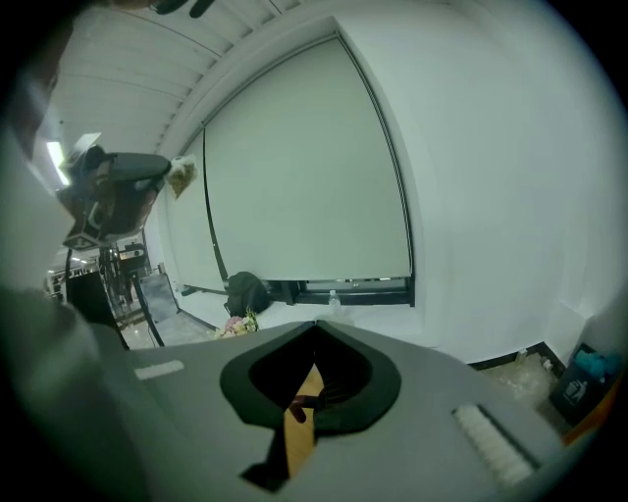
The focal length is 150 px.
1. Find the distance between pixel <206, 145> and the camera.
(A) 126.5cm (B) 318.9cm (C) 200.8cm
(A)
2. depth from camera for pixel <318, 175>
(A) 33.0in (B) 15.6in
(A)
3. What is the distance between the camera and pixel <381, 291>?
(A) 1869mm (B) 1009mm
(B)
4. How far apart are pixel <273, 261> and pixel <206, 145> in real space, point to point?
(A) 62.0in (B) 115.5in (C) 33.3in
(A)
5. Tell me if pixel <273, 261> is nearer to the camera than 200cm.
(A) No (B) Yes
(B)
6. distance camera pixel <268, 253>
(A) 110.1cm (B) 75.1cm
(A)
